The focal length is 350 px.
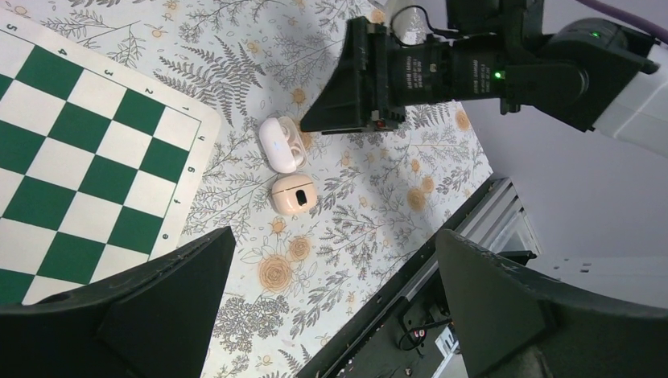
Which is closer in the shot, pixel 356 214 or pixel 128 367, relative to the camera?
pixel 128 367

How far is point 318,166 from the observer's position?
0.455m

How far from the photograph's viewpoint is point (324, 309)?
16.58 inches

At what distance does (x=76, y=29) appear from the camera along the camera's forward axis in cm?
32.9

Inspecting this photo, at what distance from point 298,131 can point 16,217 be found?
27.3cm

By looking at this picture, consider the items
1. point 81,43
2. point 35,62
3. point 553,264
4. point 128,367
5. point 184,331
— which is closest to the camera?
point 128,367

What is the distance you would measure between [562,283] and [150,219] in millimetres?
341

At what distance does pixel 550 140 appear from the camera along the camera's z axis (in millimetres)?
631

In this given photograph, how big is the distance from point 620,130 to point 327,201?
0.999 ft

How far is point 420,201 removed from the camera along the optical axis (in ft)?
1.807

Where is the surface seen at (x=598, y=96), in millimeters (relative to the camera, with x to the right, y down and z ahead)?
(195, -68, 251)

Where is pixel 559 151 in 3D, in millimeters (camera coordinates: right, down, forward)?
(417, -69, 629)

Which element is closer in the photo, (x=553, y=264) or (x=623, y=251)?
(x=553, y=264)

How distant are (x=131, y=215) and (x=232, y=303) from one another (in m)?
0.132

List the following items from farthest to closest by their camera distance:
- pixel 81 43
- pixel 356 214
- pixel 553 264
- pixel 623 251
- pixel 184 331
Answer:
1. pixel 623 251
2. pixel 356 214
3. pixel 553 264
4. pixel 81 43
5. pixel 184 331

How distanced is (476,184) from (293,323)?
0.434m

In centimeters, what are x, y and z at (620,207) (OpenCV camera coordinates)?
(51.2, 3.4, 60.6)

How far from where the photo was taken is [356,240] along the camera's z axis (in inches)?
18.42

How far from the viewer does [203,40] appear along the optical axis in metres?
0.398

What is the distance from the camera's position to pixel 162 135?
0.353 metres

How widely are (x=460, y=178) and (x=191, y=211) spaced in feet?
1.514

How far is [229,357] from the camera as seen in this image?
350mm

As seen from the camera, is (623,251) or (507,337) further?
(623,251)
